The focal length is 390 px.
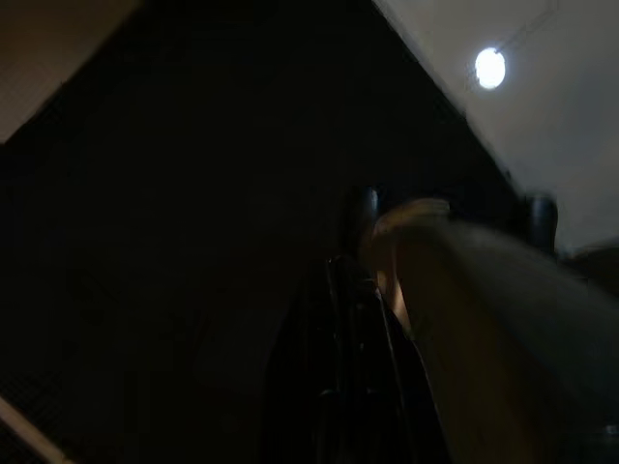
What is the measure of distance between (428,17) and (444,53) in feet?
0.17

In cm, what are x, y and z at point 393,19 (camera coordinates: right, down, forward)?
(11.9, -30.3, 54.5)

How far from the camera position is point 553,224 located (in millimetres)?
506

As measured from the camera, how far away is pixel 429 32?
1.778 feet

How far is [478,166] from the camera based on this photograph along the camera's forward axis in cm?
58.0

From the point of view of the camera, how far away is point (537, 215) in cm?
50.2

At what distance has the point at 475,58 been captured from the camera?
545 millimetres

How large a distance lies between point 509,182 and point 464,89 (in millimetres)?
152

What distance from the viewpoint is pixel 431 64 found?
552 millimetres

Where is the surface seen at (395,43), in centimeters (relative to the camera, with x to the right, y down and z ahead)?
(12.2, -27.2, 55.0)

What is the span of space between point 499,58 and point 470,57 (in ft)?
0.13

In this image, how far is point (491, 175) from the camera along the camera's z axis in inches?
22.85

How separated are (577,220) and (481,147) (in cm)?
18.2

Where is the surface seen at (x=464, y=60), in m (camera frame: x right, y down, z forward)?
(0.220, -0.247, 0.546)

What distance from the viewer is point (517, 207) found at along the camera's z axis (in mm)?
514

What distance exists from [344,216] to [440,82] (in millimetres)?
236

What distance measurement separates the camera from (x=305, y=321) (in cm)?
8.3
